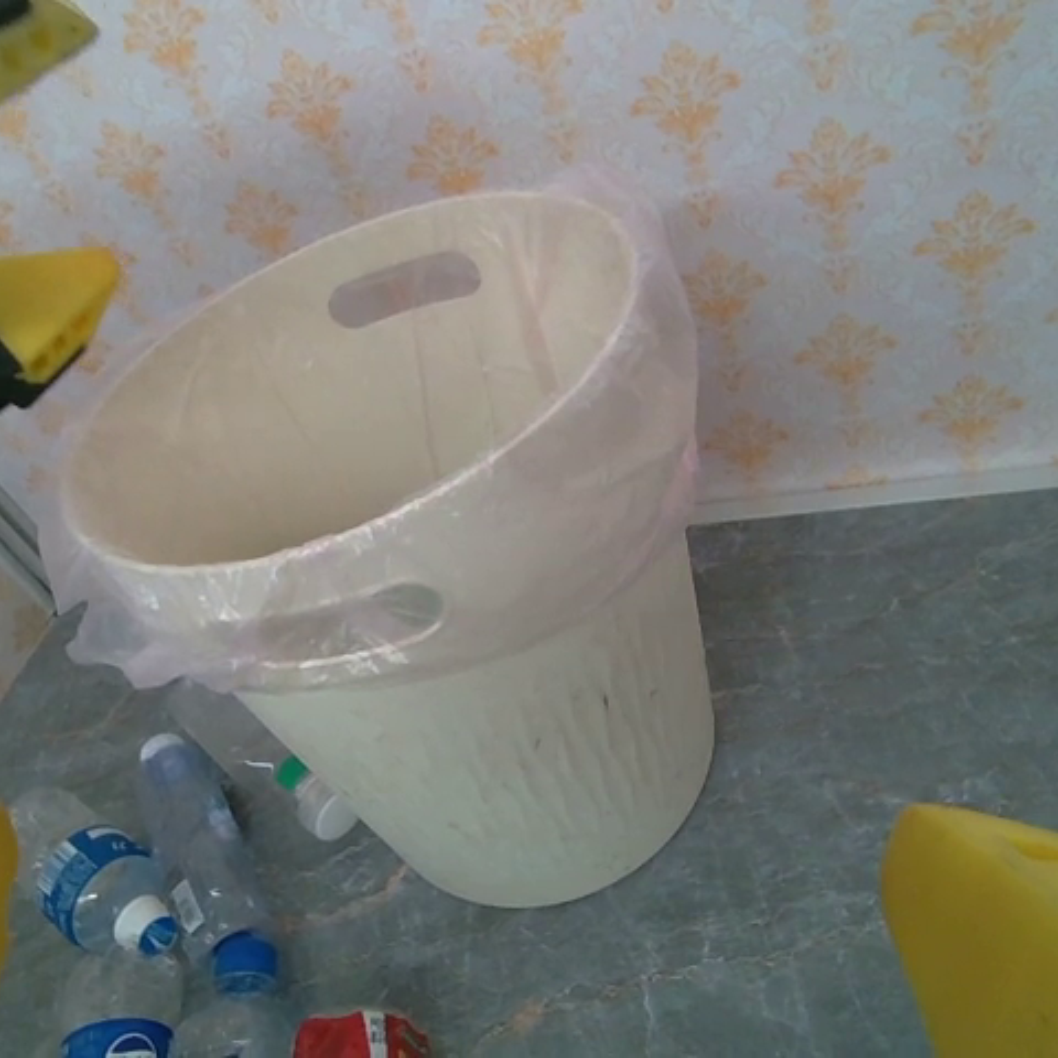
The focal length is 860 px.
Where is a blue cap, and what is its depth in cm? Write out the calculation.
Location: (247, 959)
Edge pixels: (212, 962), (278, 962)
Size in the image = 278 - 212 = 66 px
Physical size ~ 3.6 cm
Distance from the camera = focal length * physical size / size in the image = 860 * 3.6 / 66 = 46.9 cm
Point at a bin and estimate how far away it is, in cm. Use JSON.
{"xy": [468, 538], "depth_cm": 27.4}
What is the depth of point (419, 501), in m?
0.263
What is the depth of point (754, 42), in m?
0.453
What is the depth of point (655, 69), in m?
0.471
